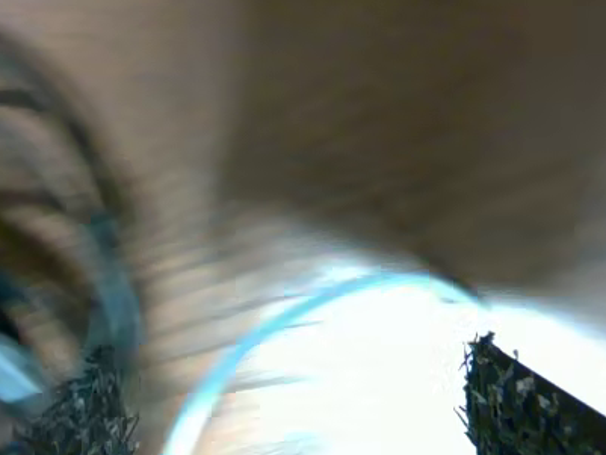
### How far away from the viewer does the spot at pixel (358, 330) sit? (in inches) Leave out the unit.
5.0

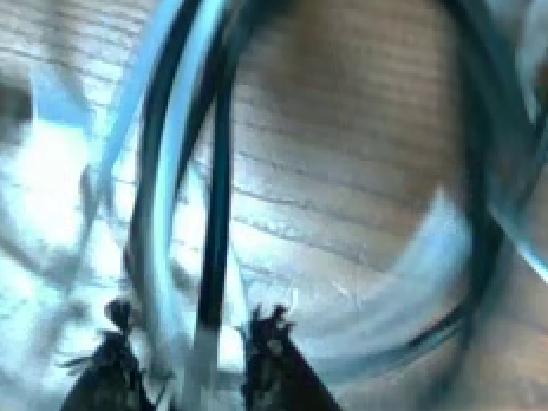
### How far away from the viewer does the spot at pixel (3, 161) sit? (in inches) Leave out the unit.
7.9

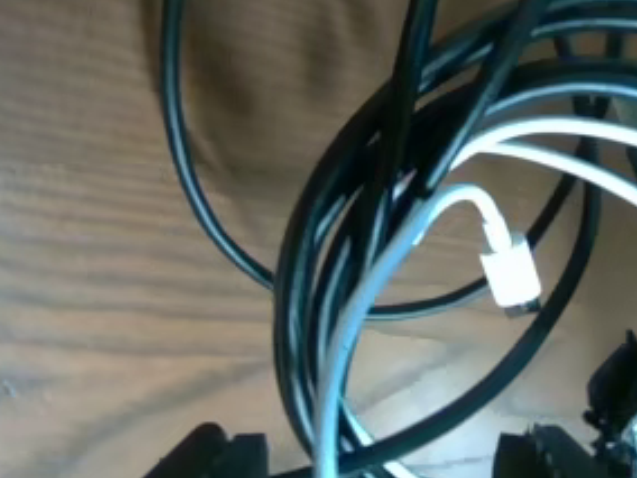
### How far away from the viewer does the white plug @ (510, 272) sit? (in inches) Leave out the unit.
6.0

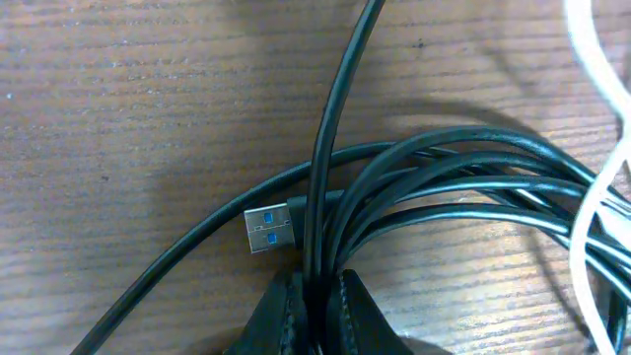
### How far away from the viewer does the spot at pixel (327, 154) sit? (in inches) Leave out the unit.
3.5

